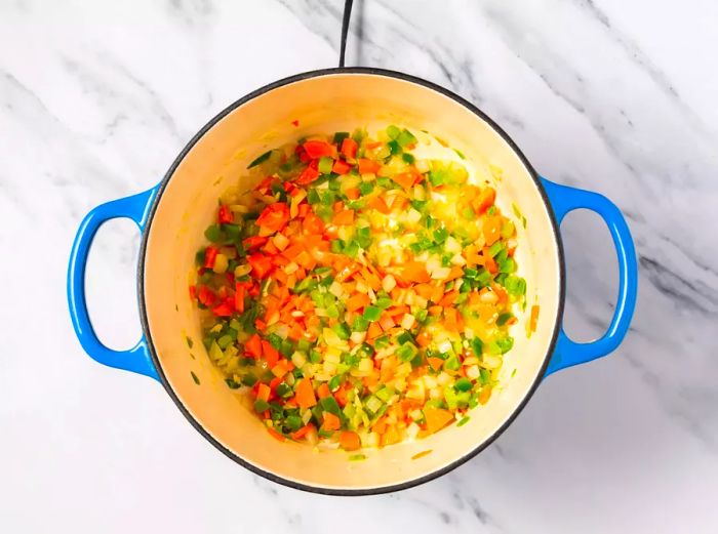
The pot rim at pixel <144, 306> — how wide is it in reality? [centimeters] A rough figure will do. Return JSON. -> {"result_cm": 24}
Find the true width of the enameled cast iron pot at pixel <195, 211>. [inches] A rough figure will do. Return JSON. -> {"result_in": 13}
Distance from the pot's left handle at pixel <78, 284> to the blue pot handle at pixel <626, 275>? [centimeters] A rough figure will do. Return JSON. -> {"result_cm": 32}
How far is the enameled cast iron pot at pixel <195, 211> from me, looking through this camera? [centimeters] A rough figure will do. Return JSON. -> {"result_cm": 77}
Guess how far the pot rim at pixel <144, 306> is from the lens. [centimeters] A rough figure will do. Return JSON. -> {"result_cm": 70}
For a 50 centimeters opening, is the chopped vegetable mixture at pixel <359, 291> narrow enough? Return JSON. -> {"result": true}
